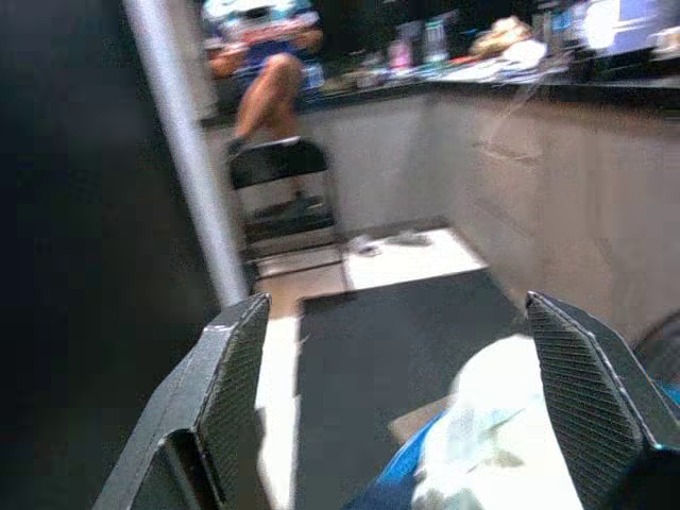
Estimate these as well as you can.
(1) Say the depth of point x=588, y=53. Give it in inches. Digits only.
Solution: 37.5
(2) How far into the scene is point x=626, y=358, counting from the camera (inches)? Digits only.
Solution: 3.1
(3) Looking at this photo, what's the depth of point x=173, y=106 (inches)? Digits only.
Solution: 35.8
